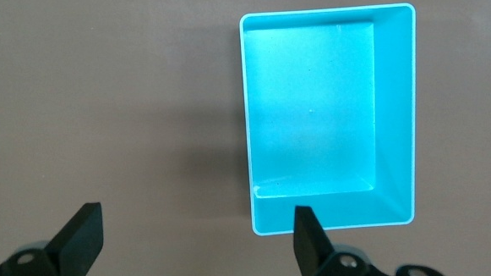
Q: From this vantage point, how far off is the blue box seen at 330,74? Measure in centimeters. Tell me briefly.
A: In this image, the depth of the blue box seen at 330,74 is roughly 54.8 centimeters.
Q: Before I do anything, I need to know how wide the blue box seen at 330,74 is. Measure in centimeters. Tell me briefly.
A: The estimated width of the blue box seen at 330,74 is 25.3 centimeters.
